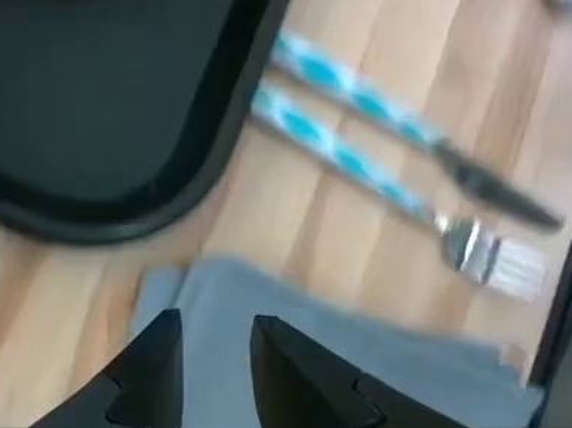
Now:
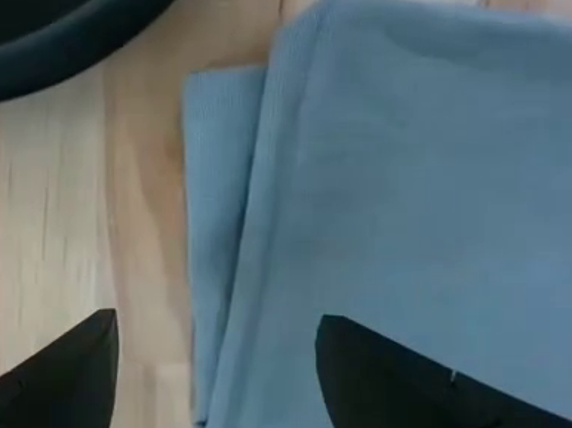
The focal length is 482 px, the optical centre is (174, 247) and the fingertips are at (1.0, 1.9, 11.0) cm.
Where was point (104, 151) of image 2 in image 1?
[94, 290]
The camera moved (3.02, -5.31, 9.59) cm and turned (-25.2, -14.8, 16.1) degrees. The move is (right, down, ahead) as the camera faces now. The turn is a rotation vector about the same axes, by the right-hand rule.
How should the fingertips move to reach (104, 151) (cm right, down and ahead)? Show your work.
In image 1: (94, 290)
Lens distortion: small
Without the rotation = (94, 290) rotated by (25.2, 14.8, -16.1) degrees = (203, 77)
Parallax in x = 203 − 104 = 99 px
Pixels from centre = 203 − 174 = 29 px
Depth = (focal length × move right − pixels from centre × move ahead) ÷ parallax = (482 × 3.02 − 29 × 9.59) ÷ 99 = (1455.64 − 278.11) ÷ 99 = 1177.53 ÷ 99 = 11.9 cm
Right of the camera = (x − centre x) × depth ÷ focal length = (104 − 174) × 11.9 ÷ 482 = -1.7 cm
Down from the camera = (y − centre y) × depth ÷ focal length = (151 − 247) × 11.9 ÷ 482 = -2.4 cm
From the fingertips = (right, down, depth) − fingertips = (-1.7, -2.4, 11.9) − (1.0, 1.9, 11.0) = (-2.7, -4.3, 0.9) cm
Would the fingertips close on that exact spot? no
